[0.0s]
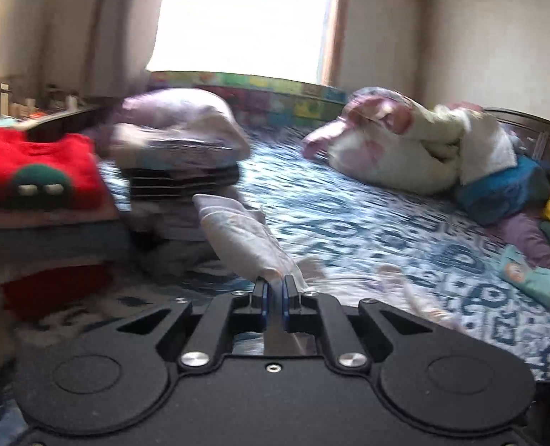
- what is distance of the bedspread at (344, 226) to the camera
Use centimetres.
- Approx. 62.4 centimetres
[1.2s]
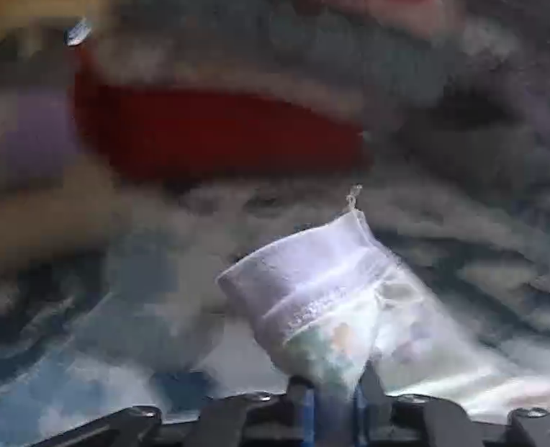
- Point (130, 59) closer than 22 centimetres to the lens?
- Nope
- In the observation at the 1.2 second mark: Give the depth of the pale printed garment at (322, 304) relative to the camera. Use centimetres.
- Approx. 13.6 centimetres
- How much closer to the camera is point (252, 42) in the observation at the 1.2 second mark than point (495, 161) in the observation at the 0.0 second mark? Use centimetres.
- 49.2 centimetres
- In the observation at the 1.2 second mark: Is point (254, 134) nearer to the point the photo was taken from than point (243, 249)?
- Nope
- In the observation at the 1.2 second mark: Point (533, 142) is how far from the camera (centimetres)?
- Approx. 36.0 centimetres
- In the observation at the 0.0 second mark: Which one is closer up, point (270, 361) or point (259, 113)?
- Point (270, 361)
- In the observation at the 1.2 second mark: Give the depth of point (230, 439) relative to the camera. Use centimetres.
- Approx. 8.3 centimetres
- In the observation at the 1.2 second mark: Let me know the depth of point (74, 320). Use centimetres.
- Approx. 22.5 centimetres
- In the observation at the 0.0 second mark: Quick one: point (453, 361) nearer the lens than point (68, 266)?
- Yep
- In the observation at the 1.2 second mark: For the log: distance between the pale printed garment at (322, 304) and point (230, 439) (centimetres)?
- Approx. 5.8 centimetres
